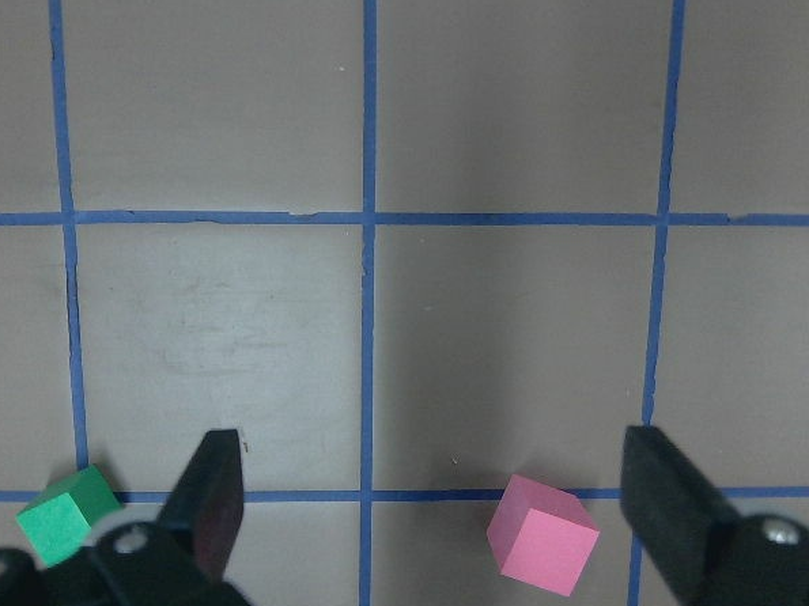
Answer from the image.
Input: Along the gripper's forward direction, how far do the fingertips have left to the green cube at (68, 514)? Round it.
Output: Around 29 cm forward.
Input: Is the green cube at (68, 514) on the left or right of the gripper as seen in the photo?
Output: Going by the photo, left.
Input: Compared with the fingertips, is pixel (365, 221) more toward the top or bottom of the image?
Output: Pixel (365, 221) is nearer the top of the image than the fingertips.
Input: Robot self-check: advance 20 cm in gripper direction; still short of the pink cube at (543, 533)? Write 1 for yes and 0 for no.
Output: 1
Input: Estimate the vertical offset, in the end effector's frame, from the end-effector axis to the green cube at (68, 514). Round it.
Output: It's 20 cm down.
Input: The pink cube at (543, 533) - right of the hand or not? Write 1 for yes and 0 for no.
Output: 1
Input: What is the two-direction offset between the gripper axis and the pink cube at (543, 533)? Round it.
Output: It's 10 cm right and 21 cm down.
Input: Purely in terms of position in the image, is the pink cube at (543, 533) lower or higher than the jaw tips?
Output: In the image, the pink cube at (543, 533) appears lower than the jaw tips.
